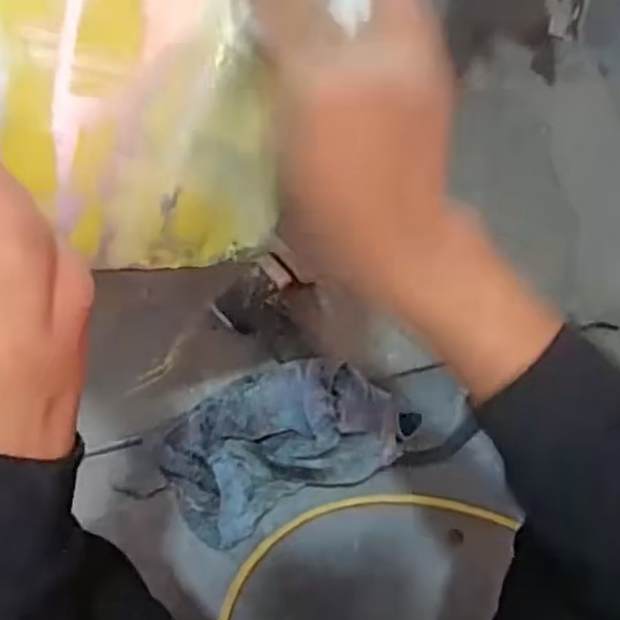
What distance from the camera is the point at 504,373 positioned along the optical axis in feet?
1.08

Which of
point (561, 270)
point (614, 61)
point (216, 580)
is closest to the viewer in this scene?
point (216, 580)

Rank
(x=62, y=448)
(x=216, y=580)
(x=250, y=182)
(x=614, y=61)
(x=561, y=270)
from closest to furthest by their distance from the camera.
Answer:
(x=62, y=448) < (x=250, y=182) < (x=216, y=580) < (x=561, y=270) < (x=614, y=61)

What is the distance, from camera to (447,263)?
0.33 meters

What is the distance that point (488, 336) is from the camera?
0.33m

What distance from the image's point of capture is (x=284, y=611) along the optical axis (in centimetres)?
67.9

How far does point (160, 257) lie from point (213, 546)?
40.8cm

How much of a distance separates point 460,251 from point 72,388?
0.17 m

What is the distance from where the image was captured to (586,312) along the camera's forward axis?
2.539 feet

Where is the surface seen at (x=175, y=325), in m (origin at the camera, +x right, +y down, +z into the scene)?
(-0.136, 0.017, 0.745)

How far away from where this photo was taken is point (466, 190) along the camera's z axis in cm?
80.1

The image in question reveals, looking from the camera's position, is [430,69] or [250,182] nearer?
[430,69]

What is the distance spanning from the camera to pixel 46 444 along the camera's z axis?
290mm

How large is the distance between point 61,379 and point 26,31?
13.8cm

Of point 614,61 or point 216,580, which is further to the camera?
point 614,61

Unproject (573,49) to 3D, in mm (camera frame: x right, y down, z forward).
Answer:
(297, -293, 880)

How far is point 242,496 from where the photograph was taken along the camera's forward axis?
0.68m

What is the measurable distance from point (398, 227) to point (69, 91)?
0.491 ft

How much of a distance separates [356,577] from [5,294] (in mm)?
535

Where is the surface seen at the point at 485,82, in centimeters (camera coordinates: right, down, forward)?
(18.5, -24.1, 81.8)

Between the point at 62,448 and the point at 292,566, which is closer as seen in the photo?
the point at 62,448

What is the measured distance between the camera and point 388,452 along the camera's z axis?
2.207 ft

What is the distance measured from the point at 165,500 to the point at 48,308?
471 mm
